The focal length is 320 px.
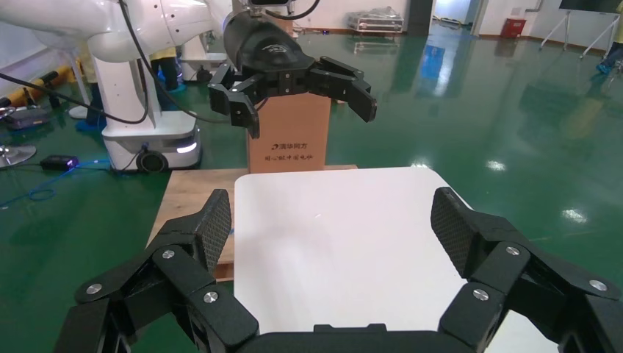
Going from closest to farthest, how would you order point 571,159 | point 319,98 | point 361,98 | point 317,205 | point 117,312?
point 117,312 → point 361,98 → point 317,205 → point 319,98 → point 571,159

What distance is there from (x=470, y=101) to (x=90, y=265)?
12.541 ft

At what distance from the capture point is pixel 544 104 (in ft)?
11.832

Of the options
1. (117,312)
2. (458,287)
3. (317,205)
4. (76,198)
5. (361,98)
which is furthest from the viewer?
(76,198)

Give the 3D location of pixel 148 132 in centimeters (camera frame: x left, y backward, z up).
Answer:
(108.0, -209.0, 31.1)

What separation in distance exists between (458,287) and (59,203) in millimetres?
2225

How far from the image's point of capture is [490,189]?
7.363ft

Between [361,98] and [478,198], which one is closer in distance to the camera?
[361,98]

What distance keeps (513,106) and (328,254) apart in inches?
147.98

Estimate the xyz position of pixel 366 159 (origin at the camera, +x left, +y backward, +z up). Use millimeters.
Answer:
(-427, -2571, 162)

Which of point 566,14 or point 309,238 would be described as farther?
point 566,14

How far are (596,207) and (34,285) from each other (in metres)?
3.177

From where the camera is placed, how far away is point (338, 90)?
0.322 m

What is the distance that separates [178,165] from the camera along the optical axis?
2.223m

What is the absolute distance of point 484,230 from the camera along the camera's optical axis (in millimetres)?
112

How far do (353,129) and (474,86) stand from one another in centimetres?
212.4

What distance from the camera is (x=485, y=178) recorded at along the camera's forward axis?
2360 millimetres

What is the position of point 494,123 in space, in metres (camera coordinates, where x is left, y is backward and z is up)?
(-1.801, -3.165, 0.559)

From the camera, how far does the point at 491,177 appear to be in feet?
7.786

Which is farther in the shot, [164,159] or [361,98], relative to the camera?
[164,159]

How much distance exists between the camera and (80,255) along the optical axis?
1.554m

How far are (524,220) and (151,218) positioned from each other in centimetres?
222.5

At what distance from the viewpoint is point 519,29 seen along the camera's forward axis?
674.9cm
